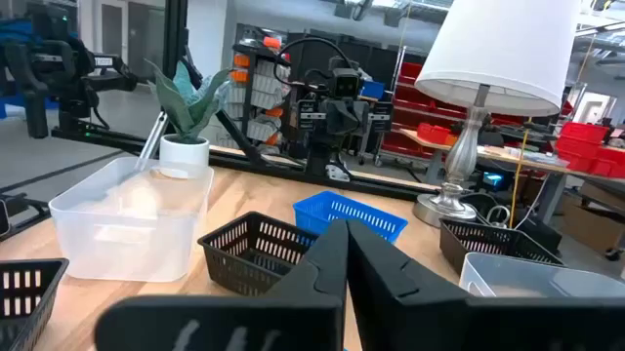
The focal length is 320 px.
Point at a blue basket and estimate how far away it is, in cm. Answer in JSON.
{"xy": [328, 206], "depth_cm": 55.2}
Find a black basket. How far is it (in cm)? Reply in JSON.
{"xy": [257, 247], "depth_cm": 43.1}
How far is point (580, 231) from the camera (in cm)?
305.7
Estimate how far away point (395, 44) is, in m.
4.69
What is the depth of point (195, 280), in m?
0.36
